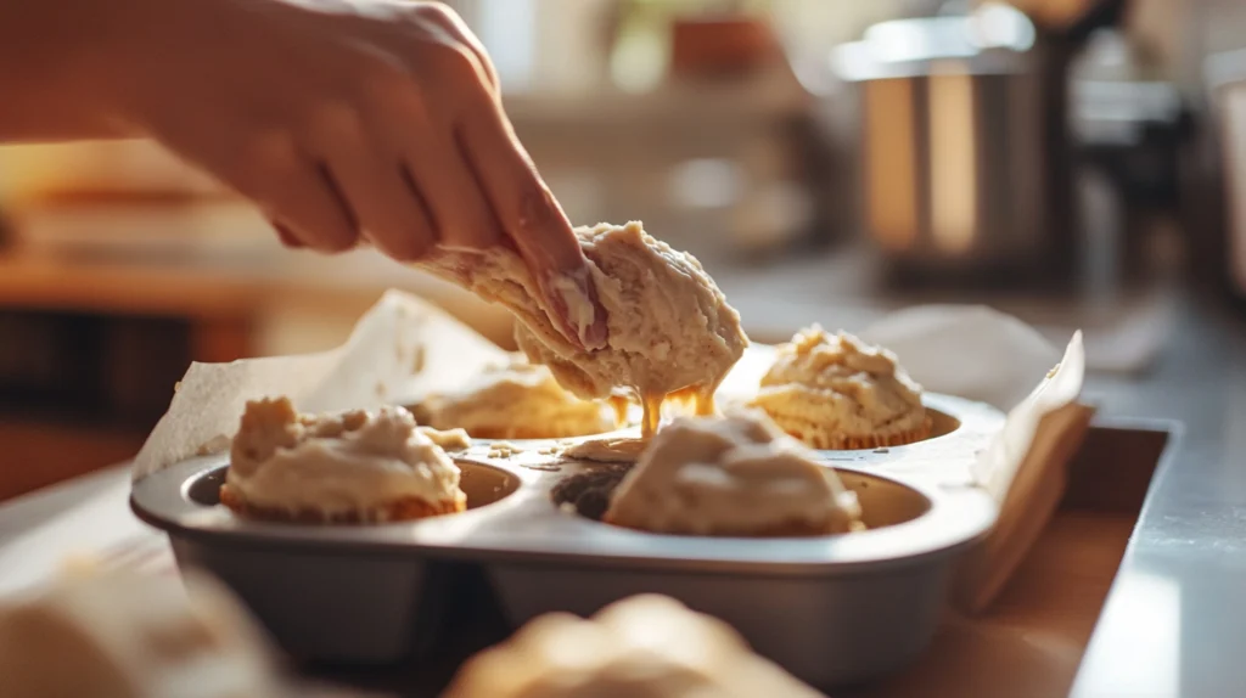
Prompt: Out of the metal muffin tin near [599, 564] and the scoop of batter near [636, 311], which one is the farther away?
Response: the scoop of batter

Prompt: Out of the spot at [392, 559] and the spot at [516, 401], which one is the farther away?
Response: the spot at [516, 401]

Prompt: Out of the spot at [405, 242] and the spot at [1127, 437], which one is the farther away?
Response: the spot at [1127, 437]

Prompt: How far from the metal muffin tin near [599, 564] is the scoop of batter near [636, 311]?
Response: 0.120 meters

